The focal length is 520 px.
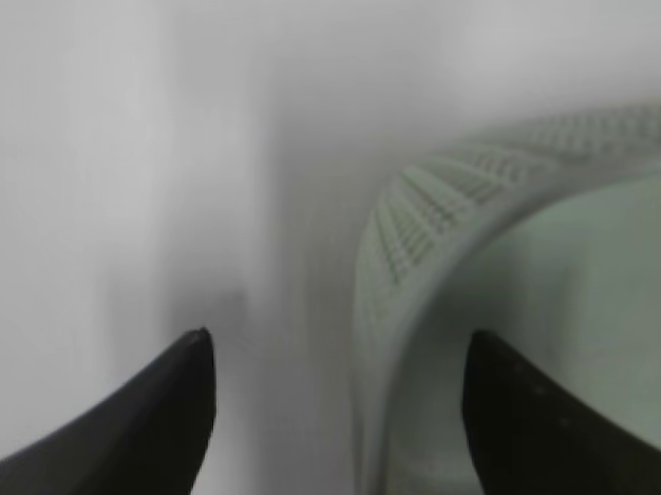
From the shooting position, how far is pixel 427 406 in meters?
0.162

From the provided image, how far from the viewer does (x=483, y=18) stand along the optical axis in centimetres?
14.1

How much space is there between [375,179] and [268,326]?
0.190 ft

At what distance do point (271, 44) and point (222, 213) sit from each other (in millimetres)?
50

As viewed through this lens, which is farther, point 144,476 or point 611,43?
point 611,43

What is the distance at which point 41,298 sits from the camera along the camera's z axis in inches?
6.35

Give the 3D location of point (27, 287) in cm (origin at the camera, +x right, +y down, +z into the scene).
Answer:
(-9.2, 1.2, 16.0)

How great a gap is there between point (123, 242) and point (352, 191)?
0.071 m

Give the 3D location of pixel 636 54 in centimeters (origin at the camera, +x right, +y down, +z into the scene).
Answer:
(8.5, -5.4, 14.4)

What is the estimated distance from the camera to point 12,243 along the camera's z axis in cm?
15.6

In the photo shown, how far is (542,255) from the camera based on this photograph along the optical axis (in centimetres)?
14.7

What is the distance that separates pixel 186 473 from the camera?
4.02 inches

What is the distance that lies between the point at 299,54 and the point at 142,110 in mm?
47

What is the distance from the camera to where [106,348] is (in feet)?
0.549

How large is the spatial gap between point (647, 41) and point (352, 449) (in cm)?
15.4

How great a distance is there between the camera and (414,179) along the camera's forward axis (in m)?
0.151

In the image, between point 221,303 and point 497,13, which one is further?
point 221,303

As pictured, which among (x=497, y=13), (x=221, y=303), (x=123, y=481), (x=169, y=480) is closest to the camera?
(x=123, y=481)

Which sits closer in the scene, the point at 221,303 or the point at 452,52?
the point at 452,52

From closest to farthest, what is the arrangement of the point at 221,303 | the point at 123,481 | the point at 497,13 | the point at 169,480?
the point at 123,481 < the point at 169,480 < the point at 497,13 < the point at 221,303

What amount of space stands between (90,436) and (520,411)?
0.069 metres

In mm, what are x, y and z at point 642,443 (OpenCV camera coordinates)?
(44, 28, 75)

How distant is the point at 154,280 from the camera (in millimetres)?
161
